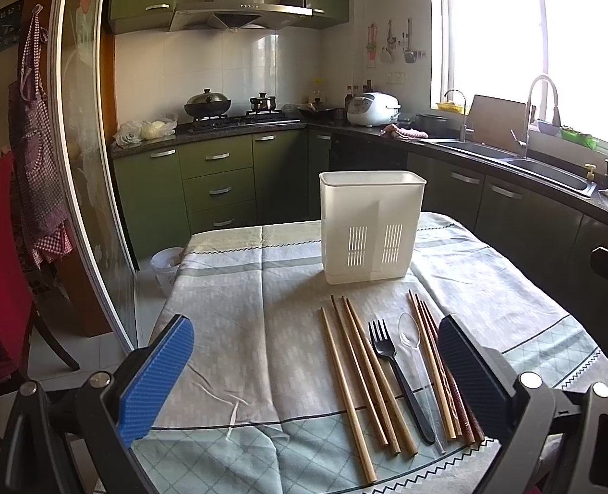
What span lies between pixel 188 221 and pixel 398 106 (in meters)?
1.49

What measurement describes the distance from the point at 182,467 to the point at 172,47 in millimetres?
2327

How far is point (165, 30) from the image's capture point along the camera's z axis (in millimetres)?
1530

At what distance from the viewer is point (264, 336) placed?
1.142 ft

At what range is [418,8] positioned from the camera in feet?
4.39

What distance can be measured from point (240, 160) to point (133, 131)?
72.8cm

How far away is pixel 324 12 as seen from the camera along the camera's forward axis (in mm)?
1664

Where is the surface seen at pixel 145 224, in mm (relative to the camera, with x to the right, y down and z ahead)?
(-971, -127, 1621)

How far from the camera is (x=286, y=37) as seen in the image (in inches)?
78.24

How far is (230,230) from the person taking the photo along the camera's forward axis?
1.989 feet

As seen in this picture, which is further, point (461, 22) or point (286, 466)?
point (461, 22)

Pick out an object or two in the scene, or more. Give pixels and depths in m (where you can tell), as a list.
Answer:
- clear plastic spoon (414, 354)
- white plastic utensil holder (371, 229): 0.395 m
- glass sliding door (82, 172)
- black plastic fork (397, 378): 0.282 m
- grey-green cloth (241, 344): 0.335 m

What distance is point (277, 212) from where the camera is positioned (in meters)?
2.06

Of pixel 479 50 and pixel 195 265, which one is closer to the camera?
pixel 195 265

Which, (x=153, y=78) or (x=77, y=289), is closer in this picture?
(x=77, y=289)

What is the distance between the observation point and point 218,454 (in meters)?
0.21

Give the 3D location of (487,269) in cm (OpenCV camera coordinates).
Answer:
(32.6, 4.2, 45.3)

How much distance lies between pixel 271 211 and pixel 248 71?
1139 mm
